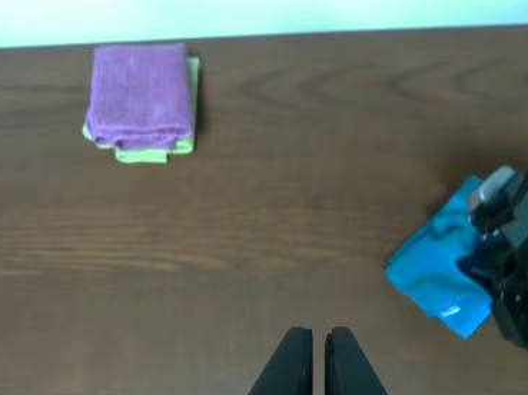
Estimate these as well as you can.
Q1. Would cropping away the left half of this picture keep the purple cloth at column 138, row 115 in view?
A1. No.

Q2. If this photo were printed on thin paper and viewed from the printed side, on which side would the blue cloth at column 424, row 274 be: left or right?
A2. Right.

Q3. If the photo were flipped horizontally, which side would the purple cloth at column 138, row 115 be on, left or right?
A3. Right.

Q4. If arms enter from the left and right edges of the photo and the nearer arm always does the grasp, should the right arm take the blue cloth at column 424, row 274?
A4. Yes.

